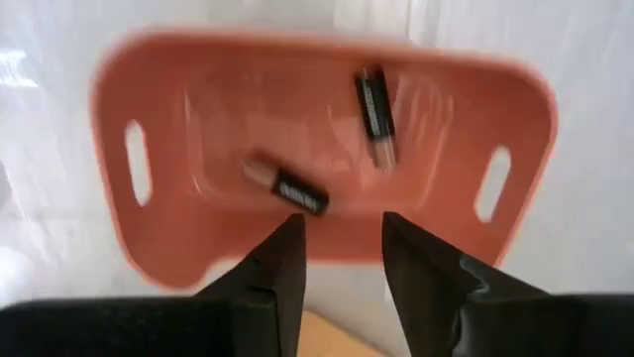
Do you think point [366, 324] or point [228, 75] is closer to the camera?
point [228, 75]
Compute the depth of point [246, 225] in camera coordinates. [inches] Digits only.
6
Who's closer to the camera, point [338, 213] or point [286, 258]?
point [286, 258]
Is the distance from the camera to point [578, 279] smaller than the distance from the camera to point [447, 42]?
no
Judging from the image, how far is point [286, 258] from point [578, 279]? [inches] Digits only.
9
